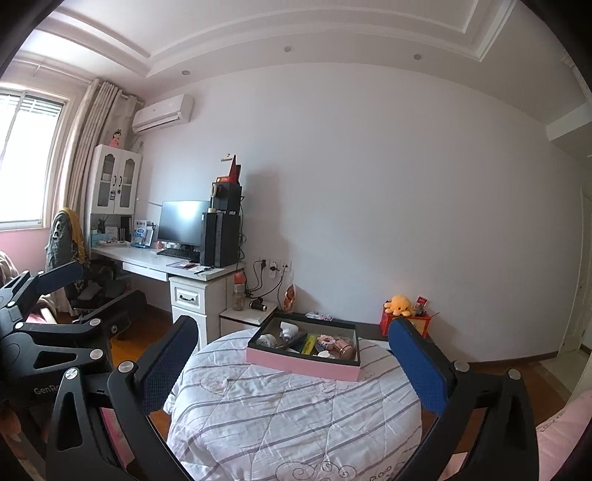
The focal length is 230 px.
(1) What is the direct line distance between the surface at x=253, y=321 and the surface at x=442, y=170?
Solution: About 1.725 meters
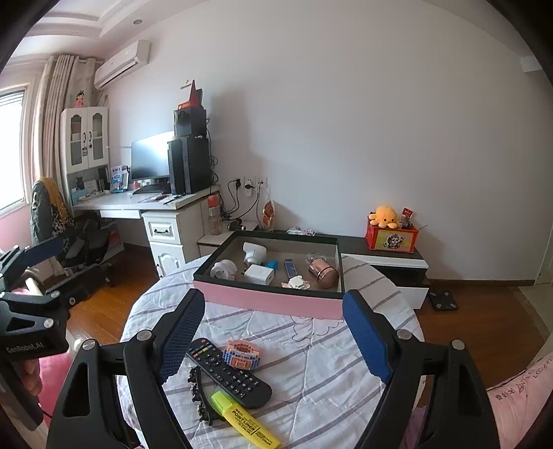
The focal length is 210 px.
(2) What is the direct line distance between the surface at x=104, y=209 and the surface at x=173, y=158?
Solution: About 0.719 meters
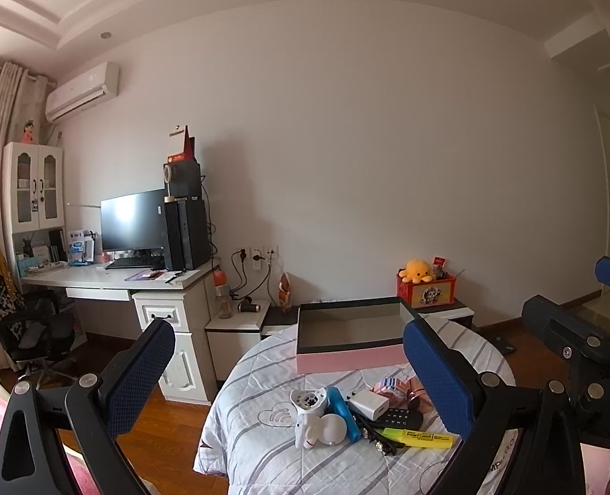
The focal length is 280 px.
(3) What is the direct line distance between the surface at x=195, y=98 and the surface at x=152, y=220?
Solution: About 0.839 meters
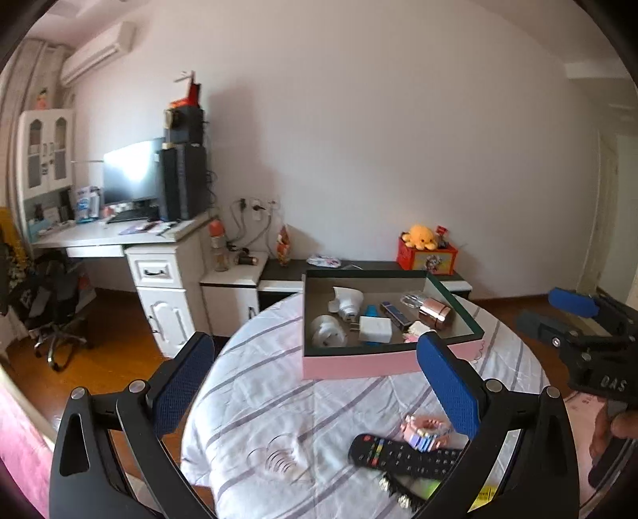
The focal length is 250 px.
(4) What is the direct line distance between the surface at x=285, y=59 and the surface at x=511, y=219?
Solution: About 1.861 meters
